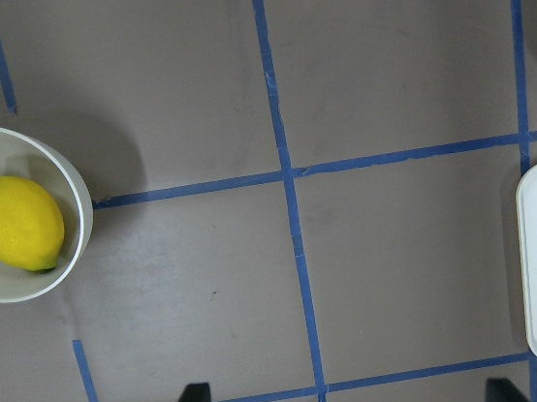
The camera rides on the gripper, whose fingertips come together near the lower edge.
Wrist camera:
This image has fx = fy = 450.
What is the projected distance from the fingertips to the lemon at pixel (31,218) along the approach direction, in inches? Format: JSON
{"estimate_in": 9.4}
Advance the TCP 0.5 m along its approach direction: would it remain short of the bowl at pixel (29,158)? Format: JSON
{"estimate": false}
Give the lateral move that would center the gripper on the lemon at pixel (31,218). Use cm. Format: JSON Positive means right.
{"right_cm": -26.2}
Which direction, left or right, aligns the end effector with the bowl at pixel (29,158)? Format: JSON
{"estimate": "left"}
